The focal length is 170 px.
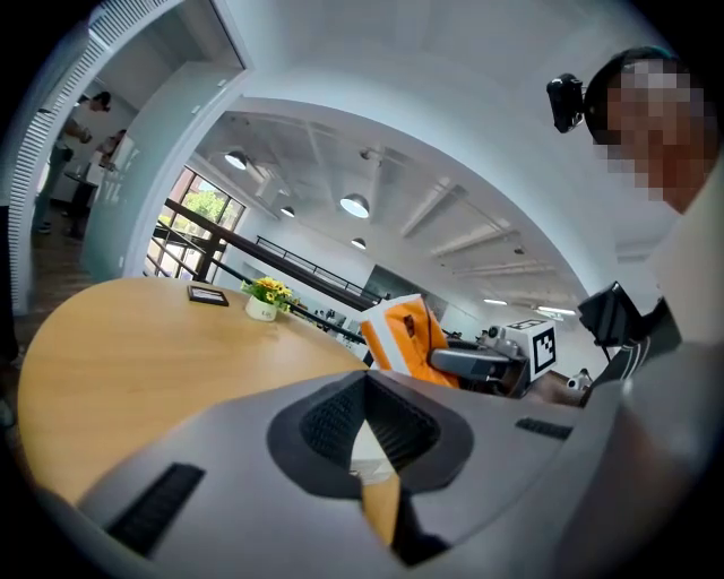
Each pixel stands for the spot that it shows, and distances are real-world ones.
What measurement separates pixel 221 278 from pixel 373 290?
4.76 metres

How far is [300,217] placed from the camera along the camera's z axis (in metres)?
5.29

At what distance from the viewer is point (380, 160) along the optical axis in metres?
2.52

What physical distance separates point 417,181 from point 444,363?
3.68 meters

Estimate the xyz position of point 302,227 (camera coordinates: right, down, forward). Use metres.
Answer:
(-2.009, -2.062, 5.538)

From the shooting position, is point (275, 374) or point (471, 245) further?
point (471, 245)

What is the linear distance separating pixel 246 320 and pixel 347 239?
16.856ft

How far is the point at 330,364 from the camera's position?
1.900 feet

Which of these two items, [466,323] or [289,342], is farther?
[466,323]

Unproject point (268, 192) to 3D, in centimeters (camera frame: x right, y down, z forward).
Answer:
(-220.6, -227.3, 348.9)

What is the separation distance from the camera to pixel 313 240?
560.3 centimetres

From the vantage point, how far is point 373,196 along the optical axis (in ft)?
13.05

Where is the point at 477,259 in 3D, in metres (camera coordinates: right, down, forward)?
(3.275, -0.784, 4.201)

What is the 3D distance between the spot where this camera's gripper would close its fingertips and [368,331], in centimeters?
5.6

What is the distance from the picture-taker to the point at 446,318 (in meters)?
5.42

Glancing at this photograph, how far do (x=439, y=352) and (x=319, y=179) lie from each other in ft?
16.38

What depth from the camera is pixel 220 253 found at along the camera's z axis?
4343 millimetres

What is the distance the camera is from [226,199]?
3796 millimetres

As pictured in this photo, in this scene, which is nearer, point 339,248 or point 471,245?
point 471,245

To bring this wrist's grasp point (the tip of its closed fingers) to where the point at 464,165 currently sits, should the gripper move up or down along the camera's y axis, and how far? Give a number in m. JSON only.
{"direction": "up", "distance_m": 0.819}

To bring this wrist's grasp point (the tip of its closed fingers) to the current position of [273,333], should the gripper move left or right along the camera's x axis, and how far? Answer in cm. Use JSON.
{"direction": "left", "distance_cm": 32.9}

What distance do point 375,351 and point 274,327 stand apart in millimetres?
586

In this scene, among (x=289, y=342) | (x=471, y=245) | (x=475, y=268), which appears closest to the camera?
(x=289, y=342)

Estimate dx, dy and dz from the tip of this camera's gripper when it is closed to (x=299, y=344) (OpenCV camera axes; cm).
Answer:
(-23.9, 16.1, 49.2)

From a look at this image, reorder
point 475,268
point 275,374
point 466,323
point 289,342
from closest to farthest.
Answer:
point 275,374 < point 289,342 < point 475,268 < point 466,323

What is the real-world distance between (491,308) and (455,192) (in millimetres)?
4834

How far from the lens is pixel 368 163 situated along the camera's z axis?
2.94 m
